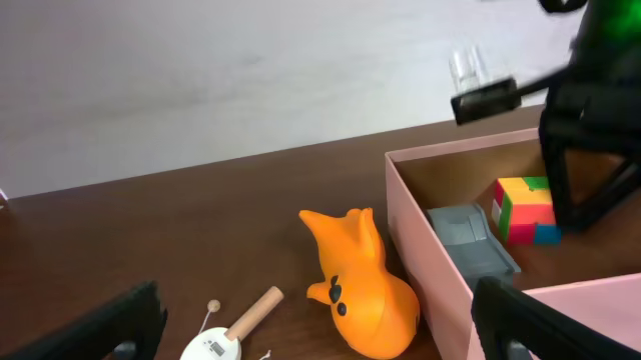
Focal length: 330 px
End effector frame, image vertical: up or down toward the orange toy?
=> Down.
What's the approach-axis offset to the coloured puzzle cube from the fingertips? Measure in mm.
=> 197 mm.
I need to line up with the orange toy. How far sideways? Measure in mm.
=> 35 mm right.
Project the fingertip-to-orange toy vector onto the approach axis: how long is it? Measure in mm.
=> 94 mm.
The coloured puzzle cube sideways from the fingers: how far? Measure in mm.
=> 193 mm right.
